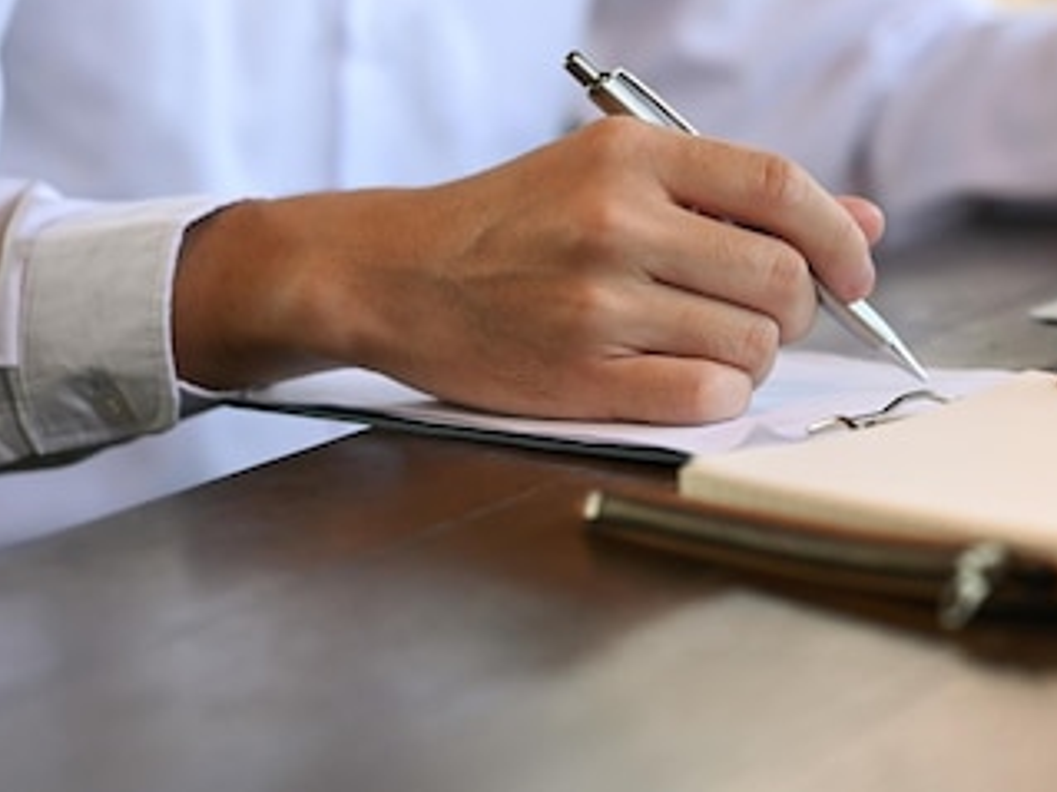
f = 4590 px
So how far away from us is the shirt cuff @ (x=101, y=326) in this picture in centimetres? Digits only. 129
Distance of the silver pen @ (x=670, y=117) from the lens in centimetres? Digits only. 128
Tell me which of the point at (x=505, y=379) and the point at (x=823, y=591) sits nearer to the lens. point at (x=823, y=591)
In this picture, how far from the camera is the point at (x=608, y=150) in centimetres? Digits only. 124
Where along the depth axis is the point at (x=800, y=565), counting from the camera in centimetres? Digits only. 109
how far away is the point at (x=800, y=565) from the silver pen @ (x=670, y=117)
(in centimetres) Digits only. 22
